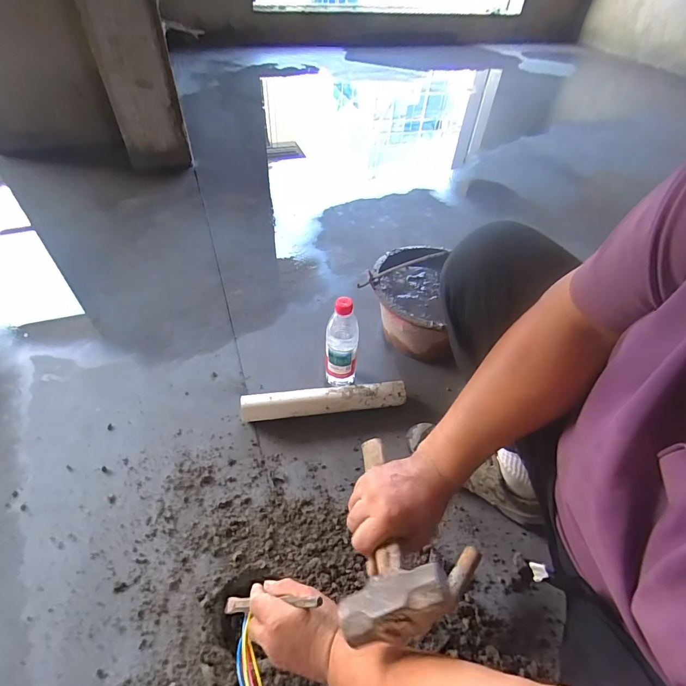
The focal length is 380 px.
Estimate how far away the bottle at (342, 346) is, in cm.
76.7
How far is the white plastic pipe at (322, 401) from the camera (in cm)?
77.6
